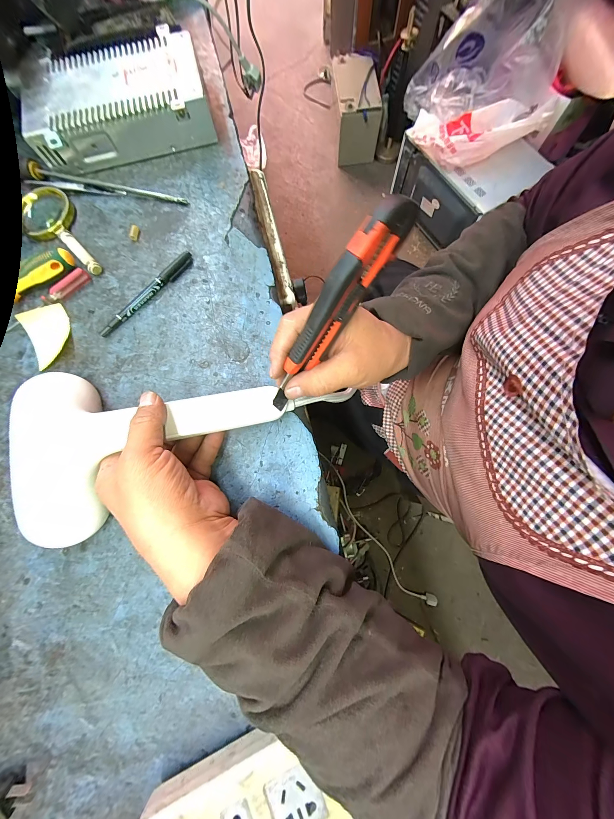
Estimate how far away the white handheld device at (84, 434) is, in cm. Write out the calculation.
Opposite edges: (8, 417), (280, 417)
Physical size across the line of sight ≈ 25.7 cm
Apparent size = 280 - 8 = 272 px
Focal length ≈ 280 px
Depth = focal length × physical size / apparent size = 280 × 25.7 / 272 = 26.5 cm
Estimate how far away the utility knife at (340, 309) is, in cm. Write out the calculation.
Opposite edges: (412, 199), (273, 402)
Physical size across the line of sight ≈ 18.9 cm
Apparent size = √((412 - 273)² + (402 - 199)²) = 246 px
Depth = focal length × physical size / apparent size = 280 × 18.9 / 246 = 21.5 cm
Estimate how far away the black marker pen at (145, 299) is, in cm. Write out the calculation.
Opposite edges: (103, 337), (191, 254)
Physical size across the line of sight ≈ 14.0 cm
Apparent size = √((191 - 103)² + (337 - 254)²) = 121 px
Depth = focal length × physical size / apparent size = 280 × 14.0 / 121 = 32.4 cm
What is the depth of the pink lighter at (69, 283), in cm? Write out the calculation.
Opposite edges: (45, 302), (87, 272)
Physical size across the line of sight ≈ 6.0 cm
Apparent size = √((87 - 45)² + (302 - 272)²) = 52 px
Depth = focal length × physical size / apparent size = 280 × 6.0 / 52 = 32.3 cm
